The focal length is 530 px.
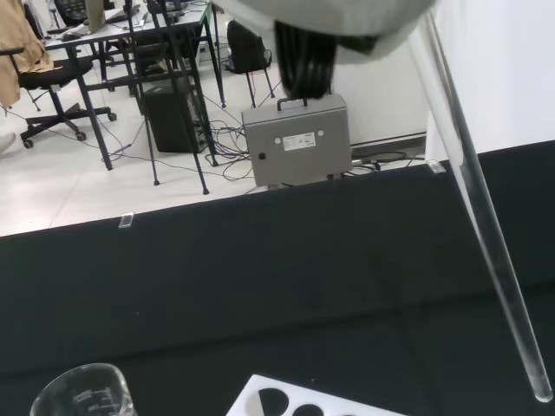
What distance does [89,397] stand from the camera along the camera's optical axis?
42.2 centimetres

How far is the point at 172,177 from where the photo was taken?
9.508 feet

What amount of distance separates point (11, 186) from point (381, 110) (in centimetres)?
216.9

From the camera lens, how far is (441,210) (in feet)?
2.382

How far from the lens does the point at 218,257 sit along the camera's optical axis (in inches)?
27.81

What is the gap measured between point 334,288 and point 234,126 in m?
2.984

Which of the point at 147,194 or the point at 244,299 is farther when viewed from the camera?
the point at 147,194

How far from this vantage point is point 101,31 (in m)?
3.023

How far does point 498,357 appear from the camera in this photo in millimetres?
484

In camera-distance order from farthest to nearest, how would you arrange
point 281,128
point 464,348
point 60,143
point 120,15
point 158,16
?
point 60,143 → point 120,15 → point 158,16 → point 281,128 → point 464,348

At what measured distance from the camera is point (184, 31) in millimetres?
3062

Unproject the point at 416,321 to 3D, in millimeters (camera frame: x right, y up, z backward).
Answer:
(139, -115, -542)

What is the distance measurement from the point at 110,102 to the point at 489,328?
175.09 inches

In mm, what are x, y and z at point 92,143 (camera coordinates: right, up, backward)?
(-1277, 447, -3630)

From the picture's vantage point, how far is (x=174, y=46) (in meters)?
2.875

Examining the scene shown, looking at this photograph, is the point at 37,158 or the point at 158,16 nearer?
the point at 158,16

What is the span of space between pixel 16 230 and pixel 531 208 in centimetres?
248.4

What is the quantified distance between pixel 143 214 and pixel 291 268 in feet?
1.034

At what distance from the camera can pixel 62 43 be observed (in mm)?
2814

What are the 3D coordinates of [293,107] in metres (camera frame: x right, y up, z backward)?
(0.061, 0.461, -2.389)

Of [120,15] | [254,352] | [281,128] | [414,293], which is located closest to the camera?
[254,352]

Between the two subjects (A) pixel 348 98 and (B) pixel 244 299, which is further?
(A) pixel 348 98

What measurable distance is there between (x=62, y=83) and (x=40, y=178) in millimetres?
970
